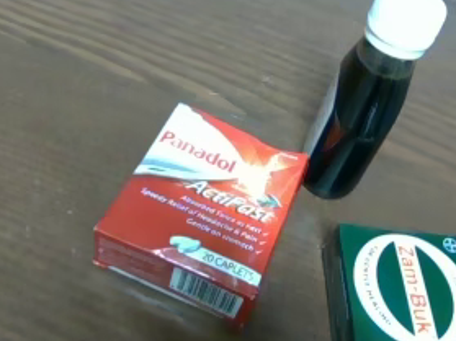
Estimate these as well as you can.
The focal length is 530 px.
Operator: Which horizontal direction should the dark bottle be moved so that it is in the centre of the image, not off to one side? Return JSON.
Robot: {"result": "left"}
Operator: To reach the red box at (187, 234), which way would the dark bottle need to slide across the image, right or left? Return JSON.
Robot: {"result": "left"}
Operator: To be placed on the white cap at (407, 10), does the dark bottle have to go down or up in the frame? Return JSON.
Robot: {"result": "up"}
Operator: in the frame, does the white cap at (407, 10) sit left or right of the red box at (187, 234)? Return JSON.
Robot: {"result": "right"}
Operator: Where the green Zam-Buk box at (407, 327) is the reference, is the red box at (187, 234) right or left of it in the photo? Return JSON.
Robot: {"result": "left"}
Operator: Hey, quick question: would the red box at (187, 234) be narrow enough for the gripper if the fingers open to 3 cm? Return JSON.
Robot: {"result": false}
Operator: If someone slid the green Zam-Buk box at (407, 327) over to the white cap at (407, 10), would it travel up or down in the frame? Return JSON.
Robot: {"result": "up"}
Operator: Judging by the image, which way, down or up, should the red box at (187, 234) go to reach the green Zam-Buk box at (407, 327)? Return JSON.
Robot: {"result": "down"}
